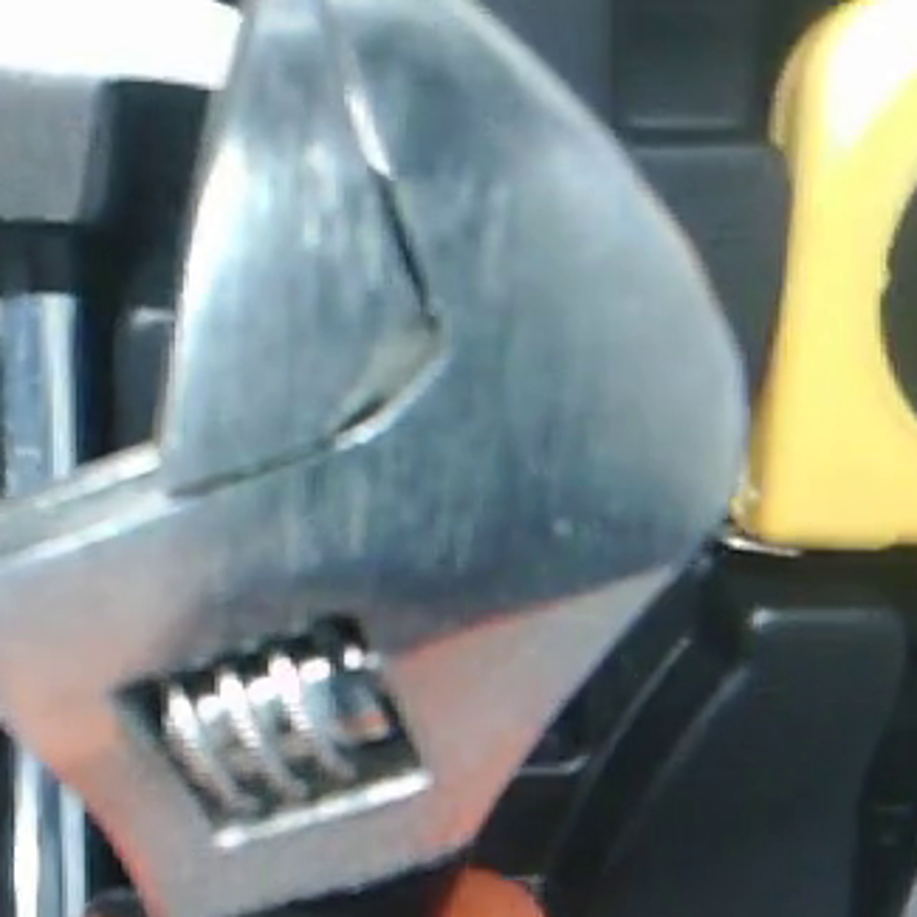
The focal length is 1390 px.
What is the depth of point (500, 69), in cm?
7.8
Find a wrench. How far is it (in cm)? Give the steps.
Pixel: (328, 540)
Opposite edges: (70, 781), (599, 124)
Span in the image = √((599 - 70)² + (781 - 124)²) = 843 px
Physical span ≈ 5.4 cm
Distance from the camera = focal length · physical span / span in the image = 1390 · 5.4 / 843 = 8.9 cm
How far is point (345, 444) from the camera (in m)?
0.085
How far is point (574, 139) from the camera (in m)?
0.080
